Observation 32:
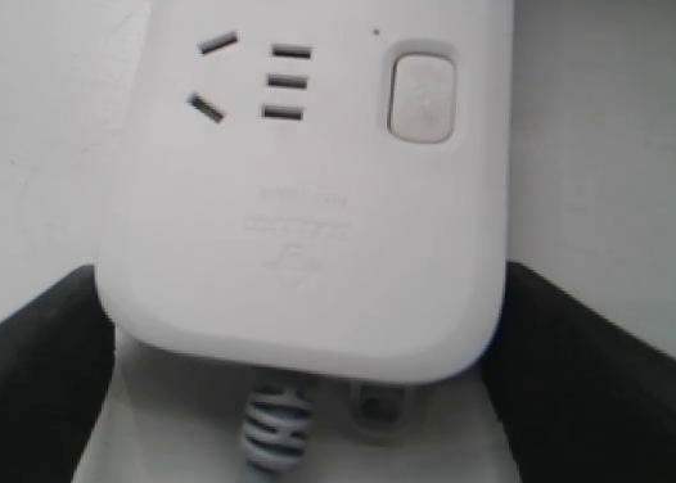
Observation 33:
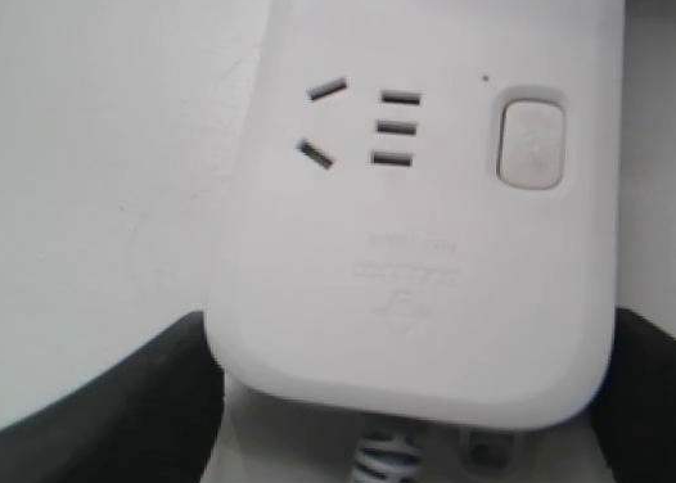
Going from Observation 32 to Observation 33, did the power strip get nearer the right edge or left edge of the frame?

right edge

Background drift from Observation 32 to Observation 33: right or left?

right

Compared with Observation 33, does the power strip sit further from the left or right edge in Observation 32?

right

